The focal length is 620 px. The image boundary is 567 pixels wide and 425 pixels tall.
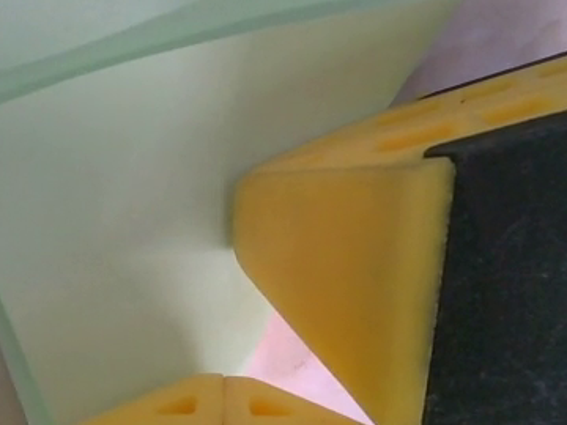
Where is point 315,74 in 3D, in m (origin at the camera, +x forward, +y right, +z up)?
(0.105, 0.005, 0.023)

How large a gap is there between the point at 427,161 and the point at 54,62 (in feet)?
0.162

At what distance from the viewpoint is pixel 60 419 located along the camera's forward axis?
0.095 m

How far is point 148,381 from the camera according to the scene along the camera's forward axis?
0.340 ft

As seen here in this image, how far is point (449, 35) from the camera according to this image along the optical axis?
12.8 centimetres

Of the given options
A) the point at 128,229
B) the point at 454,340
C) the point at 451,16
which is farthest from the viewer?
the point at 451,16

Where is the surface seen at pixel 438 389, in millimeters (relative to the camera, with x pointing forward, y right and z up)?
(71, 17, -19)

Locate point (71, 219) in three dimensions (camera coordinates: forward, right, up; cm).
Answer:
(8.7, -3.0, -0.1)

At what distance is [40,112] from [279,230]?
0.037 m

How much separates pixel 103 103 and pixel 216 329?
0.046m

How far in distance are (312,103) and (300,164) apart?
21 millimetres

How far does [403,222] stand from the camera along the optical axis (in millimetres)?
67

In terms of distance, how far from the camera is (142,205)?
9.3cm

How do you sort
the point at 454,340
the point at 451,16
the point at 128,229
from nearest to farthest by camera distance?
the point at 454,340, the point at 128,229, the point at 451,16

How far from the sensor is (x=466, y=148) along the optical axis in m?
0.063

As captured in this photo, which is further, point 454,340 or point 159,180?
point 159,180

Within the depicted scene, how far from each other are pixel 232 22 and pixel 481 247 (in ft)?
0.172

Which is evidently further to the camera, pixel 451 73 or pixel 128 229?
pixel 451 73

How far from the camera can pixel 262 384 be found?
88mm

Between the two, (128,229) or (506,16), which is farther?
(506,16)

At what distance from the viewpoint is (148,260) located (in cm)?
9.7

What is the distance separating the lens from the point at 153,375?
0.104m
